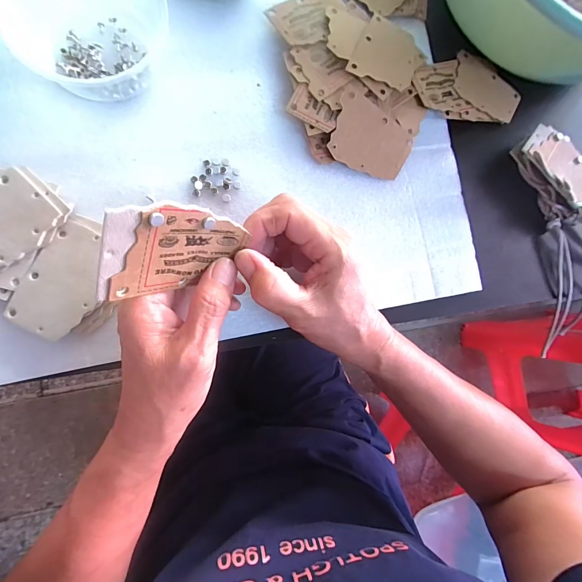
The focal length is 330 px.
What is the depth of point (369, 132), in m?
0.292
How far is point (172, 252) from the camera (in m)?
0.181
